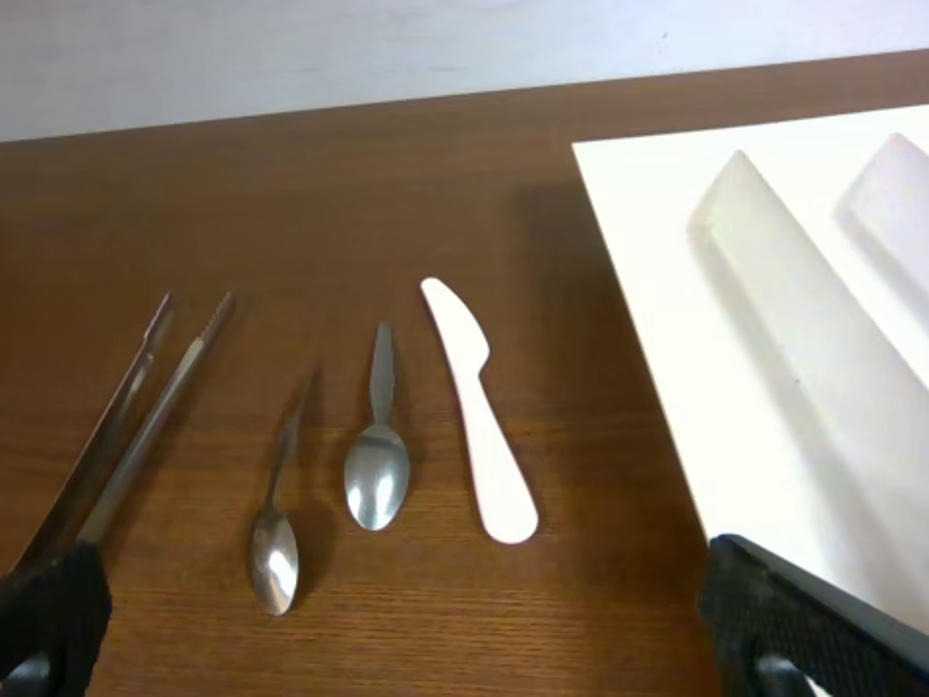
Q1. What's the lateral misalignment of the white plastic knife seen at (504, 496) relative to the jaws?
A: left 4.1 centimetres B: right 4.1 centimetres
A1. B

Q2. Should the hand be moved left or right to match up with the spoon seen at (378, 465)?
A: left B: right
A2. A

Q3. depth from camera for the white plastic knife
A: 26.4 centimetres B: 6.1 centimetres C: 12.7 centimetres
A3. A

Q4. Looking at this photo, what's the depth of the spoon seen at (378, 465)?
A: 59.7 centimetres B: 26.9 centimetres C: 40.1 centimetres
A4. B

